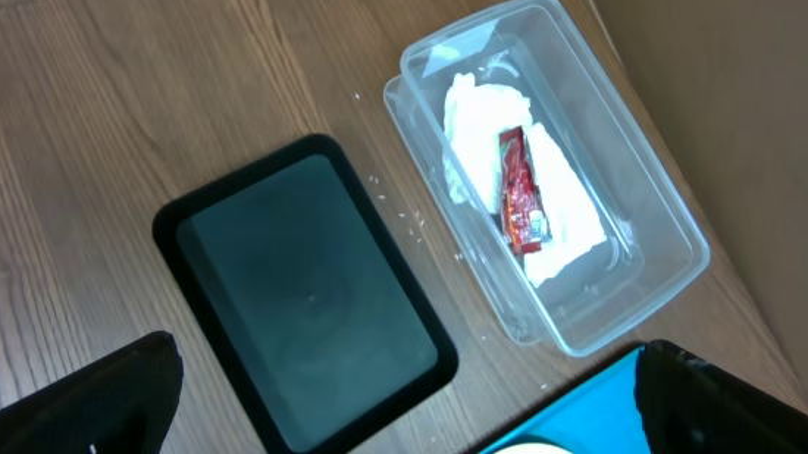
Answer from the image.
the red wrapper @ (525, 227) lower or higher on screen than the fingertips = higher
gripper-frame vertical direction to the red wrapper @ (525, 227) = down
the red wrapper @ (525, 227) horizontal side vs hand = right
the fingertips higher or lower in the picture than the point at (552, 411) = higher
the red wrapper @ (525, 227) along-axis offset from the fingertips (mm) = 360
